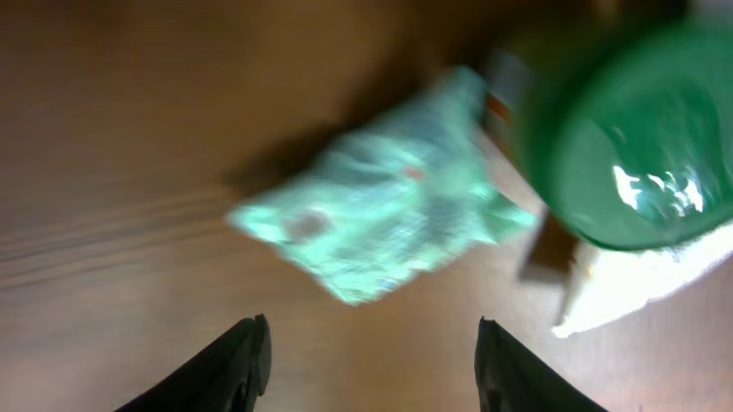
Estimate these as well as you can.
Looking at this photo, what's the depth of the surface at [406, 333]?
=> Looks like 0.248 m.
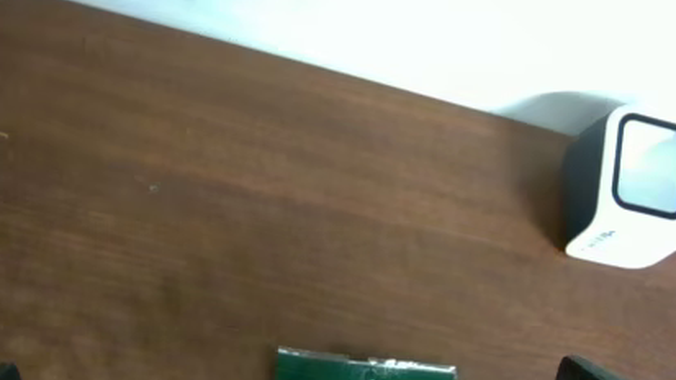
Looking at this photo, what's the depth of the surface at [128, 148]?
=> Looks like 0.435 m.
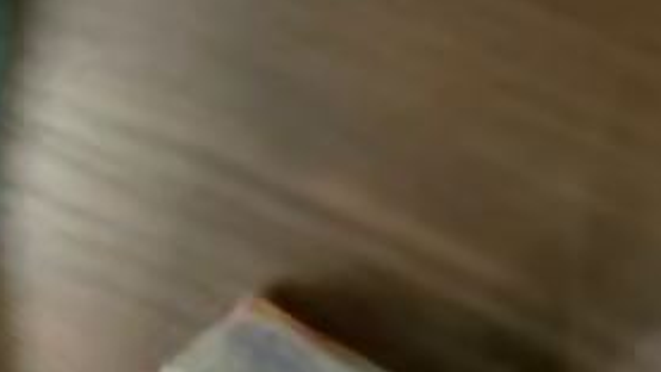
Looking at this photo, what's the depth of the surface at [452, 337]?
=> Looks like 0.109 m.
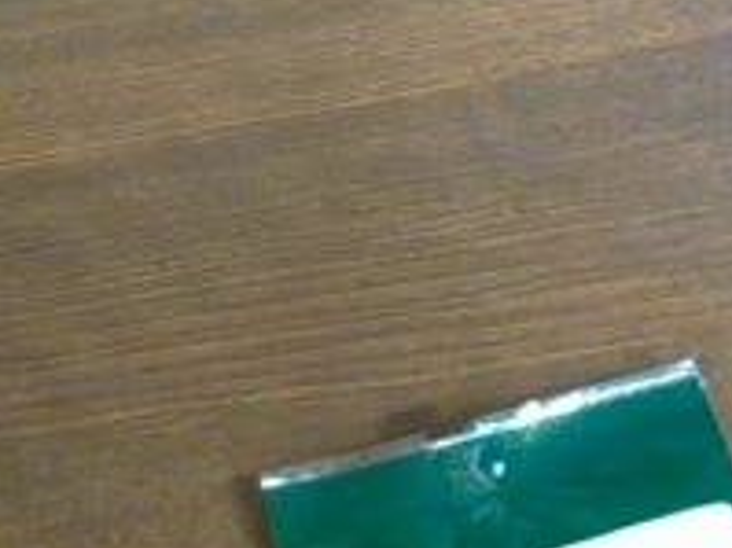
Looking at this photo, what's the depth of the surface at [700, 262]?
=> Looks like 0.411 m.
